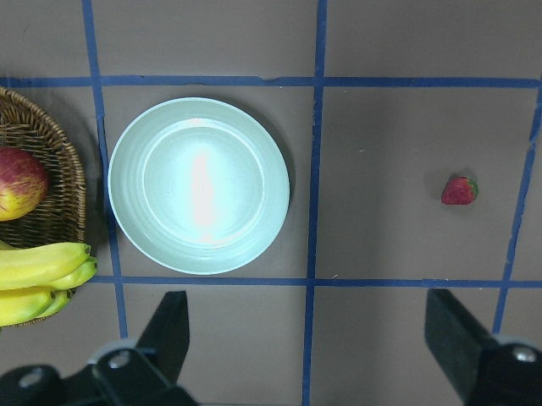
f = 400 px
### Of two statements, 'the strawberry located at (461, 189) is left of the centre' and 'the strawberry located at (461, 189) is right of the centre', which is false, the first or the second?
the first

### In photo terms, if a rope tied to the strawberry located at (461, 189) is pulled leftwards, does the strawberry located at (461, 189) move away from the centre or toward the centre?
toward the centre

